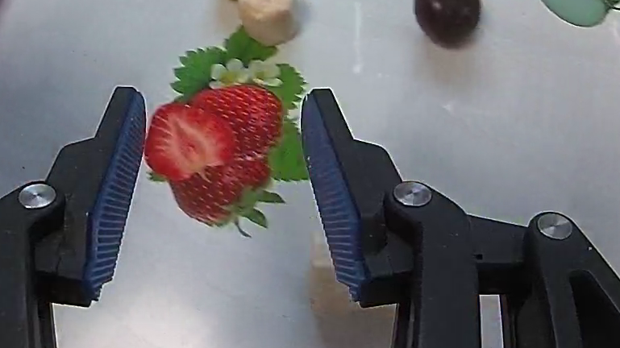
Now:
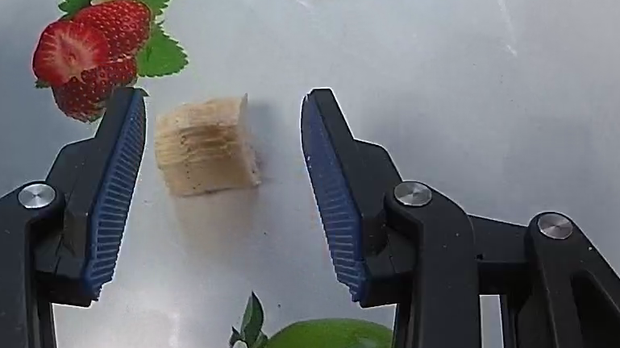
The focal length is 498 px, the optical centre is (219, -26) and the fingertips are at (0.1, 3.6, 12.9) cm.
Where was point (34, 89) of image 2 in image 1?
[147, 181]
